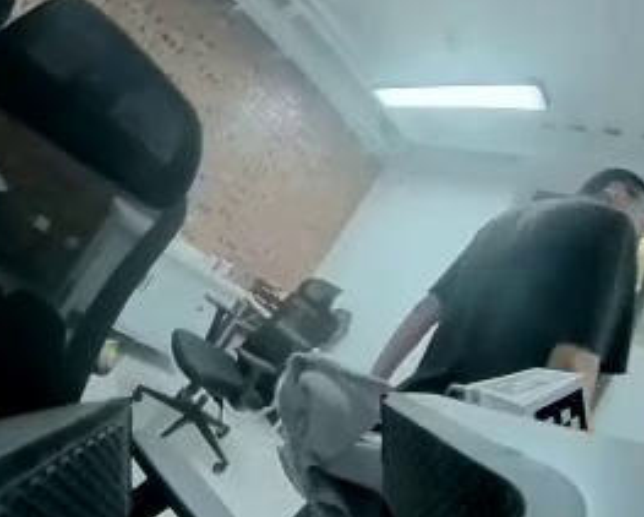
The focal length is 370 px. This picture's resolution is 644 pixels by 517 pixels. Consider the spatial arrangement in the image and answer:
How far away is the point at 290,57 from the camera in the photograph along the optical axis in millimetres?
2699

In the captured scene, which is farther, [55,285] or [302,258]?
[302,258]

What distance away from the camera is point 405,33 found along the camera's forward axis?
2.400 m

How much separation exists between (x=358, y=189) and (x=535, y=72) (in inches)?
73.88

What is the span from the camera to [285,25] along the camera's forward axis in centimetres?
256.0

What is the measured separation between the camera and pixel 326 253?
11.699ft

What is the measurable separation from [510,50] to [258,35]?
1.798 meters

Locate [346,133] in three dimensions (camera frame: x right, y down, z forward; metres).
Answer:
(0.242, -1.139, 3.297)

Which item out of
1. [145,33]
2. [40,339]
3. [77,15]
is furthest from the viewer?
[145,33]

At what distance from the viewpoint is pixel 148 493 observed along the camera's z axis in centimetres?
48.5

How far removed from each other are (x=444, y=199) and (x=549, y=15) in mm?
1589

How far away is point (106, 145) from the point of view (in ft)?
1.492

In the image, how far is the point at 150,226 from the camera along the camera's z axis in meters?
0.589

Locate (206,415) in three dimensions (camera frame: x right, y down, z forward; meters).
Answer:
(-0.638, 0.916, 1.997)

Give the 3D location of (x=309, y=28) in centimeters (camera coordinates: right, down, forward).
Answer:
(-5.3, -185.8, 268.2)

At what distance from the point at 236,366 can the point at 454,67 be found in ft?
8.221

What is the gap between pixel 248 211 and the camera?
2.957 m

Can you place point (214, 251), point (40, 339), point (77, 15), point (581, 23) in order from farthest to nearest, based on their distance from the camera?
point (214, 251), point (581, 23), point (40, 339), point (77, 15)

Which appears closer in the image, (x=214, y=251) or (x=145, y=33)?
(x=145, y=33)

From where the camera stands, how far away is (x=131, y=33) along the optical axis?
199.3cm

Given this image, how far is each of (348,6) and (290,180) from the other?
4.787 feet

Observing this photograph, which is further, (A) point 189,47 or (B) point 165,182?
(A) point 189,47

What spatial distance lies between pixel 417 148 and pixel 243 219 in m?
1.807
